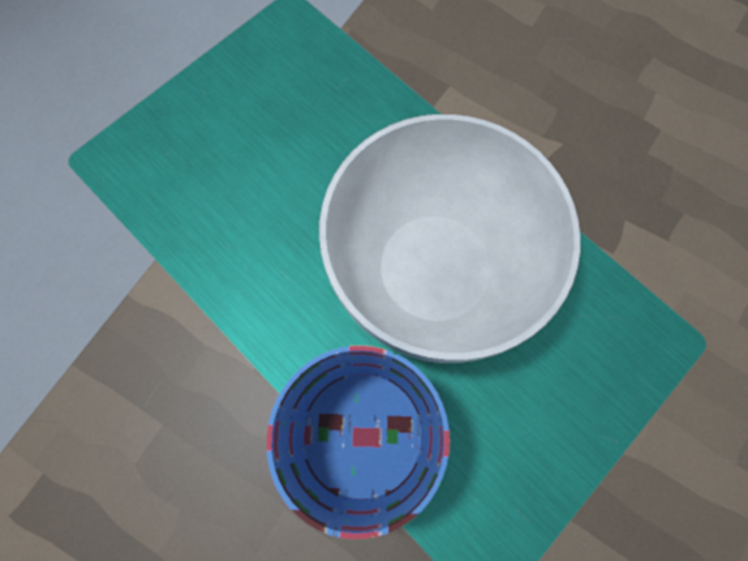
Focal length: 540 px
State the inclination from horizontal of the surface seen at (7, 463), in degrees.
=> roughly 0°
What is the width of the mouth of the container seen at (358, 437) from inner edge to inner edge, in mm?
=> roughly 96 millimetres
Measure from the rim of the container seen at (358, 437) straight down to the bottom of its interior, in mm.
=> roughly 112 millimetres
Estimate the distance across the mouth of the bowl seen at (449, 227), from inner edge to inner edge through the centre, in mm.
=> roughly 167 millimetres
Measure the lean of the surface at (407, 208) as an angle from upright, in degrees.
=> roughly 46°
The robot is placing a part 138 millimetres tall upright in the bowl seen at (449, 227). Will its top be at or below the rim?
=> no
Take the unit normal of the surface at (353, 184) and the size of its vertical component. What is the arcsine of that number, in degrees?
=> roughly 9°
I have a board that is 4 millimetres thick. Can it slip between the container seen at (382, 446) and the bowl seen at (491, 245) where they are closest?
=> yes
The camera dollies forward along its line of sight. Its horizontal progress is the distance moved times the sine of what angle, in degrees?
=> roughly 15°
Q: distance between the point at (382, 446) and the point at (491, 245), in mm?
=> roughly 183 millimetres
